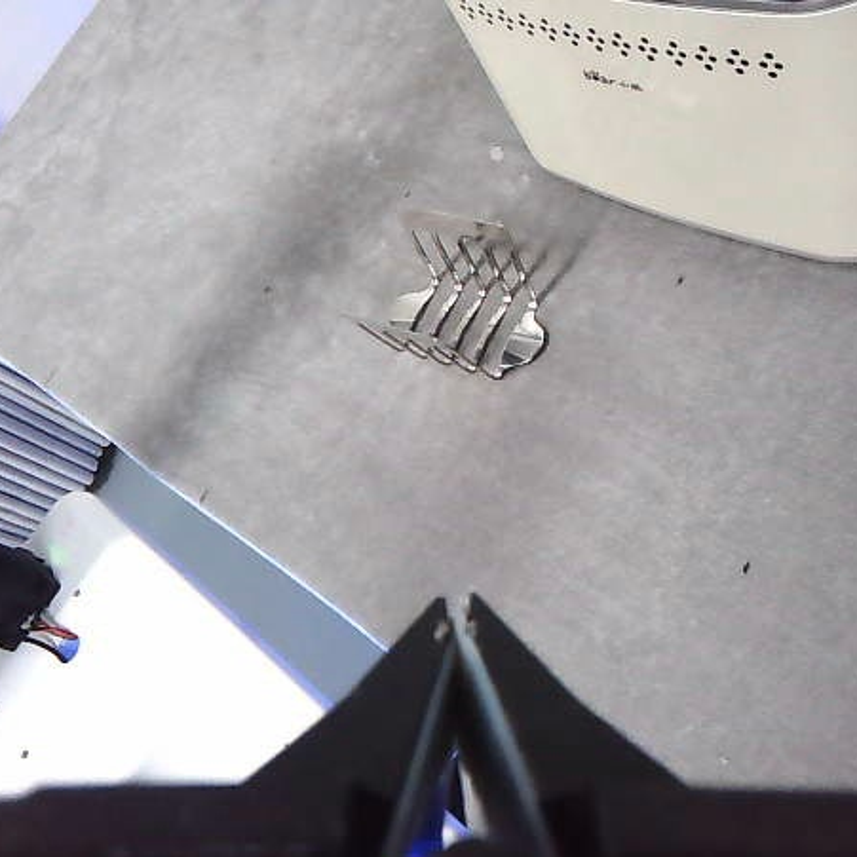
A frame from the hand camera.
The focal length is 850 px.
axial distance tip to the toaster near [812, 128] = 0.258 m
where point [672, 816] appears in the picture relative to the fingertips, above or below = below
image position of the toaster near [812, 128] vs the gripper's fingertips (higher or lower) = higher
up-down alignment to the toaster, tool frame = 0.069 m up
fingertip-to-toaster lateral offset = 0.139 m to the right
